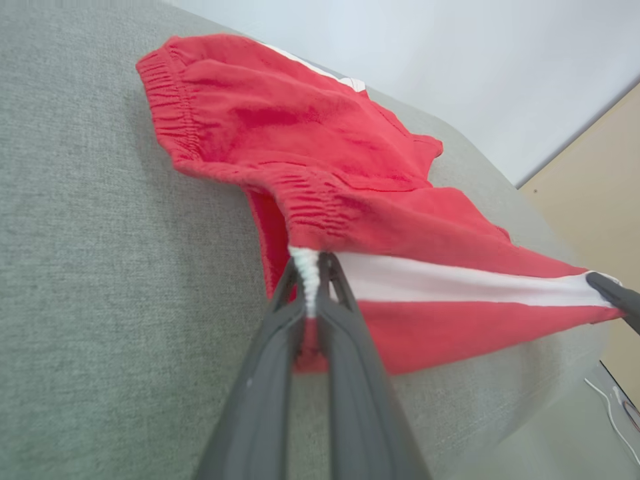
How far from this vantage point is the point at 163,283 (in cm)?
13.4

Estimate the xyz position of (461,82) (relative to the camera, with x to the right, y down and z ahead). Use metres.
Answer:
(0.344, -0.386, 0.808)

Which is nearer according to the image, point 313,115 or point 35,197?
point 35,197

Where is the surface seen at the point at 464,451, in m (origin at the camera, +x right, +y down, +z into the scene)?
(0.090, 0.132, 0.194)

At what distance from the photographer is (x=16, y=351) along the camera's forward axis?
3.77 inches

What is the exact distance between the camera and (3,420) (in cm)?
8.5

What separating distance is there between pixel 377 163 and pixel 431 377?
6.18 inches

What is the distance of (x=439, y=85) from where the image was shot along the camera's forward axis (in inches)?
31.15

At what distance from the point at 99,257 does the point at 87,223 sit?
0.055ft

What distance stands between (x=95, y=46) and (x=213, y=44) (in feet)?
0.26

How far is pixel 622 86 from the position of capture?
1050 millimetres

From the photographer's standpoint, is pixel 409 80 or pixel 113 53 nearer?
pixel 113 53

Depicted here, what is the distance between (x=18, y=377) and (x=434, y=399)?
20.2 centimetres

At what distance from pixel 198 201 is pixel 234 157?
31 millimetres

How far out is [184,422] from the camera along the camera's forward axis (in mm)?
112

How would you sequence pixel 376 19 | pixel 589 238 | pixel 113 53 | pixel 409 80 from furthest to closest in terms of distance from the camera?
pixel 589 238 > pixel 409 80 > pixel 376 19 > pixel 113 53

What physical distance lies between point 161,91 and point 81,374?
136 mm

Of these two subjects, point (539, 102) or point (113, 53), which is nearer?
point (113, 53)

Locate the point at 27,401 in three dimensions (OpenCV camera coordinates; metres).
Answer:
(-0.092, 0.051, 0.091)

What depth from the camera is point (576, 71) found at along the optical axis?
0.92 meters

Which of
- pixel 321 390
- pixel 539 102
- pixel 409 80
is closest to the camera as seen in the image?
pixel 321 390

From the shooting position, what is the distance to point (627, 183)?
1.03 m

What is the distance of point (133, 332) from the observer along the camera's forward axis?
118 millimetres
